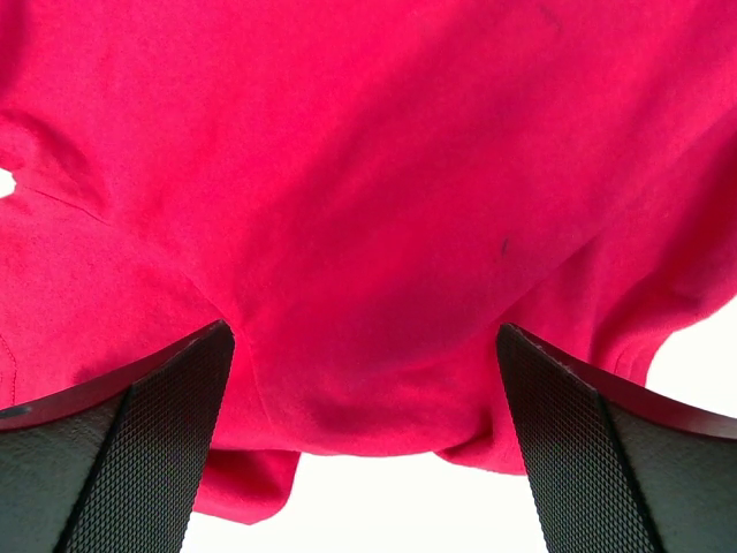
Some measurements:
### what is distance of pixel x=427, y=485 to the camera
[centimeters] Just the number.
20.2

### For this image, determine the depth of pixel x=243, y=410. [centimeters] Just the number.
17.6

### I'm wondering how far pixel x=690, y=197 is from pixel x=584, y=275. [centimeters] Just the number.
4.6

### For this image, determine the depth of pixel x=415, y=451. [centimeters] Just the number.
17.3

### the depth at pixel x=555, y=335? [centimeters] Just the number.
17.6

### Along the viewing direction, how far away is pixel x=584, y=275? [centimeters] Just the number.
17.0

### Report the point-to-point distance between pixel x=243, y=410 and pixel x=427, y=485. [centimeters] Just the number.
9.0

